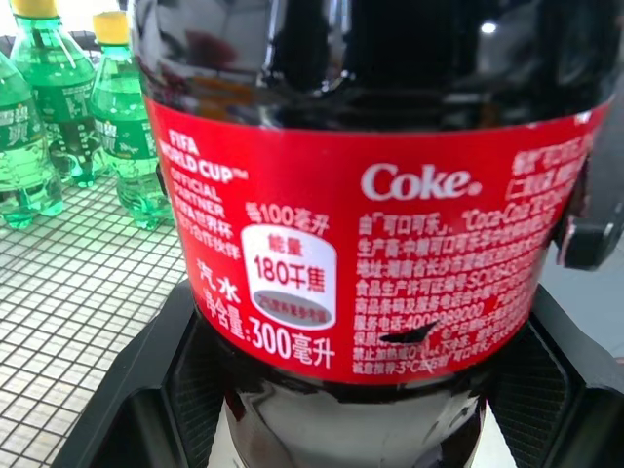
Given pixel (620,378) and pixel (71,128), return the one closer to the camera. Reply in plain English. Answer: Pixel (620,378) is in front.
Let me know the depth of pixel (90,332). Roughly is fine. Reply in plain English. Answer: About 10 inches from the camera.
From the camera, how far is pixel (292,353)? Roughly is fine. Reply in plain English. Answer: 2 inches, roughly.
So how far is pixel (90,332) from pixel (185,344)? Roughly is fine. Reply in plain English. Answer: Roughly 9 inches.
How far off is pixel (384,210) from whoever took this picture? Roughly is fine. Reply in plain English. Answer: 2 inches, roughly.
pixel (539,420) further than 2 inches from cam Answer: Yes
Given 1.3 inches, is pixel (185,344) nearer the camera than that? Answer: No
